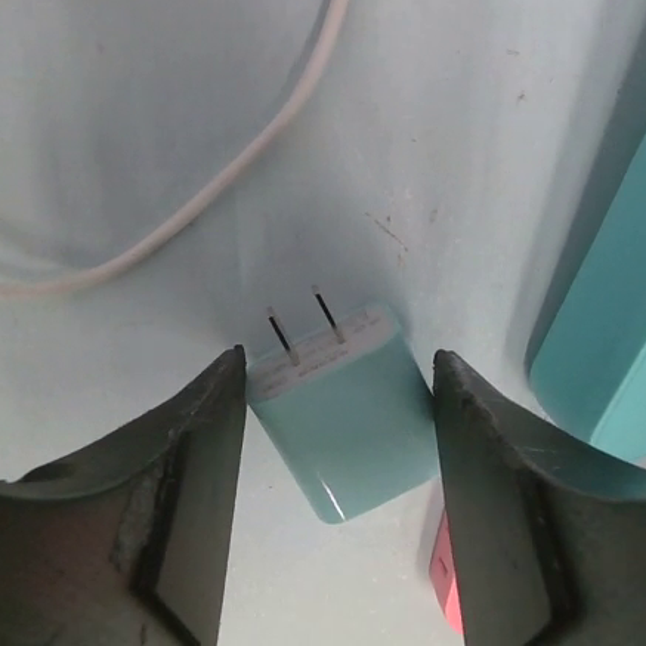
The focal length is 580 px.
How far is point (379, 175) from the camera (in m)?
0.15
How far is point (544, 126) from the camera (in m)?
0.15
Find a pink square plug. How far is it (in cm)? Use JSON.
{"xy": [439, 580], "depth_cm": 19.1}
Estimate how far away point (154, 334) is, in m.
0.15
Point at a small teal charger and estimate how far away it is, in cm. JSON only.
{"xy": [340, 398], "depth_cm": 13.4}
